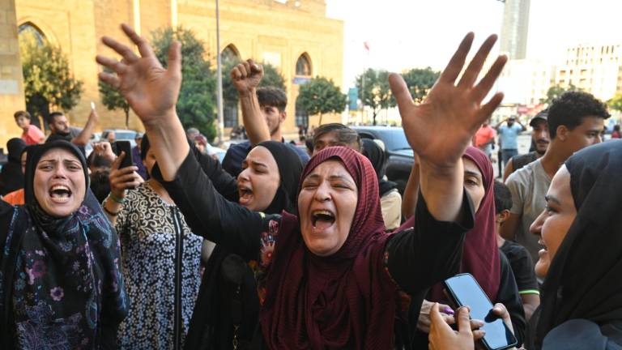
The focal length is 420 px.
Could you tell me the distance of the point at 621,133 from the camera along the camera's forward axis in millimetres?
15383

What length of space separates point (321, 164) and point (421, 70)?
125 ft

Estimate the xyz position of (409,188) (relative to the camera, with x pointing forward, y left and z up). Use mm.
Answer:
(2721, -631, -86)

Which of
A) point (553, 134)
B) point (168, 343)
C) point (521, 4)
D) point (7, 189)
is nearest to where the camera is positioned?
point (168, 343)

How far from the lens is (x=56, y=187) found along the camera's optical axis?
2.07 meters

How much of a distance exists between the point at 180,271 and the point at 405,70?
46328 mm

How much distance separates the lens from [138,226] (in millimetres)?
2328

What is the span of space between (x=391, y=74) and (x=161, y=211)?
67.2 inches

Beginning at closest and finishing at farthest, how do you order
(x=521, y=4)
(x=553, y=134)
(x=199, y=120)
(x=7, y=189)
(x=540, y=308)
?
(x=540, y=308) → (x=553, y=134) → (x=7, y=189) → (x=521, y=4) → (x=199, y=120)

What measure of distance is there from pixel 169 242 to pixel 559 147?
263 cm

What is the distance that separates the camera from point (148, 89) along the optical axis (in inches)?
55.6

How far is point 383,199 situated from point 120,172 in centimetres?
169

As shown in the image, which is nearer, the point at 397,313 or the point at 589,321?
the point at 589,321

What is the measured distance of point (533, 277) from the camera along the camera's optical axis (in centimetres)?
198

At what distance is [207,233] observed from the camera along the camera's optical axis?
5.28 ft

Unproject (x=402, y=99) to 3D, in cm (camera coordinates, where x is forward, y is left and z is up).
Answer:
(116, -25, 21)

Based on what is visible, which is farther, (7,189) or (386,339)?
(7,189)

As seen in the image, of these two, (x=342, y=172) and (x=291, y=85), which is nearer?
(x=342, y=172)

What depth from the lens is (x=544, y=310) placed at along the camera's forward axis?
1.26 meters

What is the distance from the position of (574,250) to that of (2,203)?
2375 mm

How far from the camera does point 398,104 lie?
1.17 meters

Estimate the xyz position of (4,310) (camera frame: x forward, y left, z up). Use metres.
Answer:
(1.91, 1.38, -0.61)

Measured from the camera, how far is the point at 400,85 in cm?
115
